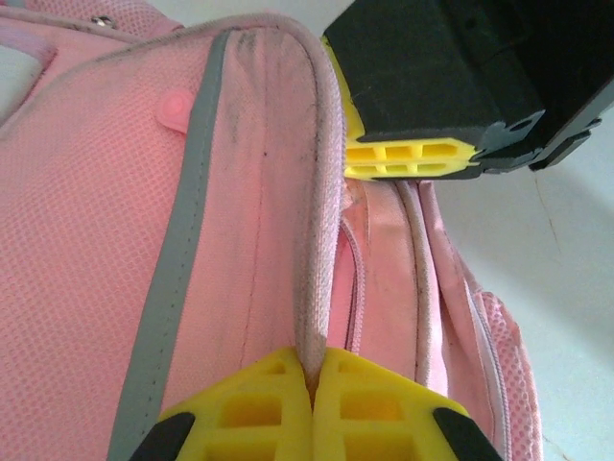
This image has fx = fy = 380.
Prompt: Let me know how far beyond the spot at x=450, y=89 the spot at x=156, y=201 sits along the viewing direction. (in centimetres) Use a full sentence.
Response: From the viewpoint, the spot at x=156, y=201 is farther than the spot at x=450, y=89 by approximately 3.5 centimeters.

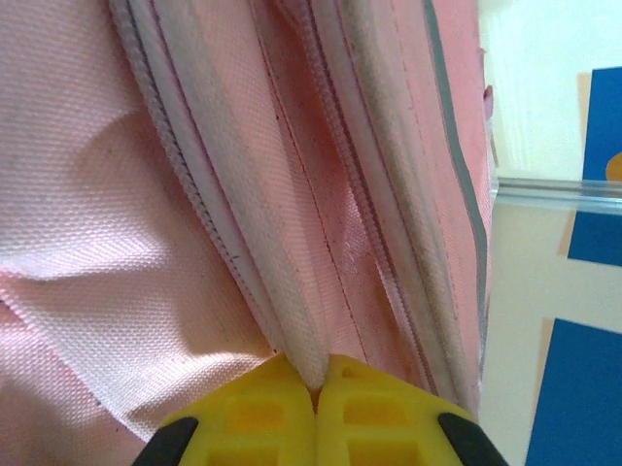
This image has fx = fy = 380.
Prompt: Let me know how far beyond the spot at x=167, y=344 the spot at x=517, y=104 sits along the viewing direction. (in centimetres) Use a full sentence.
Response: From the viewpoint, the spot at x=517, y=104 is farther than the spot at x=167, y=344 by approximately 51.4 centimeters.

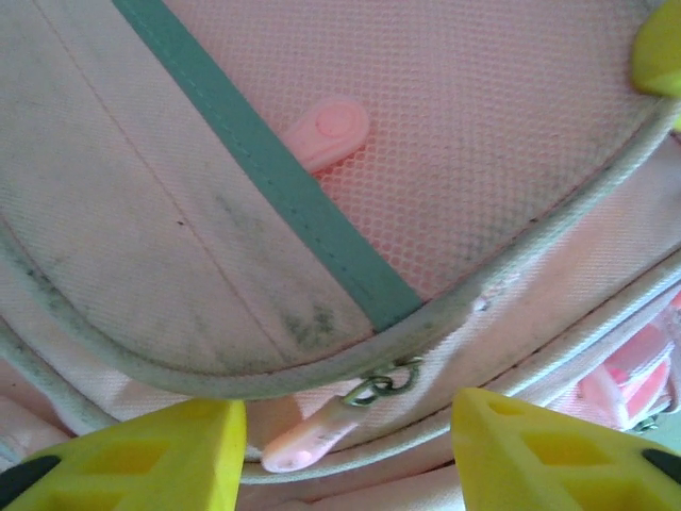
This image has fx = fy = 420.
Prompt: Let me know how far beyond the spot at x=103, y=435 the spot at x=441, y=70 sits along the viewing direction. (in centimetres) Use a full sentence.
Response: From the viewpoint, the spot at x=441, y=70 is farther than the spot at x=103, y=435 by approximately 2.1 centimeters.

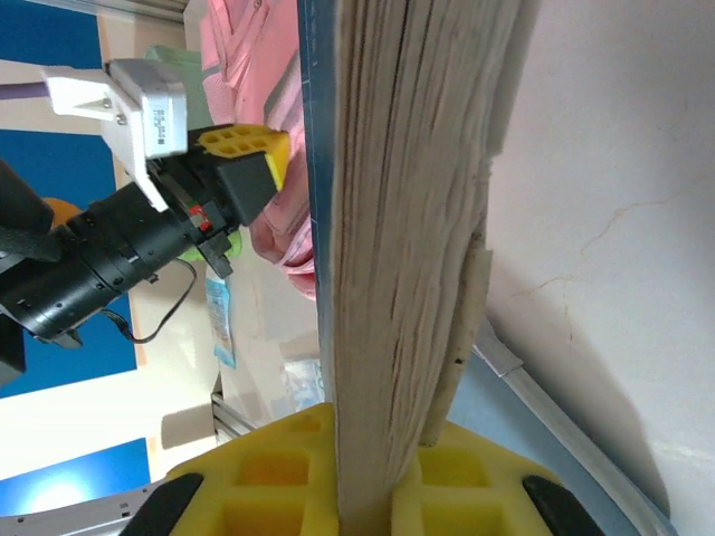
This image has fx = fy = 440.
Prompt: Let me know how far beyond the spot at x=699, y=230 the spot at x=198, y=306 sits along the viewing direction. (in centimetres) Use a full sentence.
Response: From the viewpoint, the spot at x=198, y=306 is farther than the spot at x=699, y=230 by approximately 63.6 centimeters.

